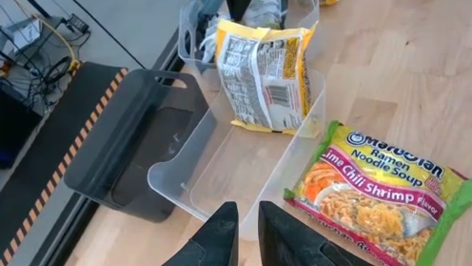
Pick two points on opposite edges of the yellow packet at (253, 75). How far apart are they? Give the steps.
Real size ≈ 10.1 cm
Opposite edges: (219, 75), (307, 77)
Apparent size = √((307 - 219)² + (77 - 75)²) = 88 px
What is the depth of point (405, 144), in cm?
33.1
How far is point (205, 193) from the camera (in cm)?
40.5
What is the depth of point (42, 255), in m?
1.63
